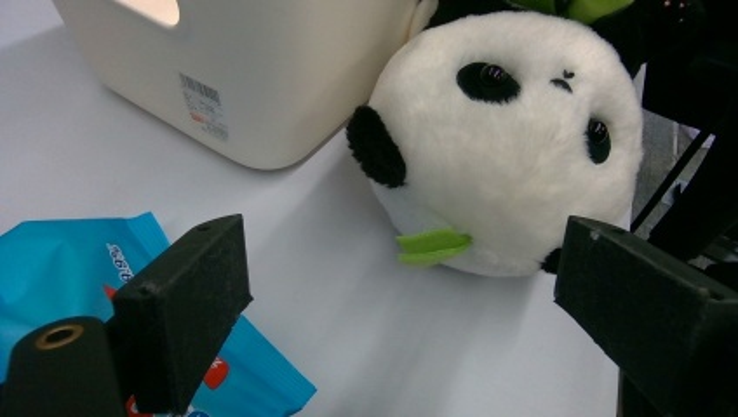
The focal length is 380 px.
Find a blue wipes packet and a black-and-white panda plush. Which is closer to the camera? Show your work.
Blue wipes packet: pixel (53, 261), depth ≈ 12.0 cm
Black-and-white panda plush: pixel (509, 148), depth ≈ 14.4 cm
Depths: 12.0 < 14.4
Closer: blue wipes packet
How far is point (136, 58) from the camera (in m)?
0.196
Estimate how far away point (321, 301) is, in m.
0.194
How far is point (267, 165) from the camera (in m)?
0.222
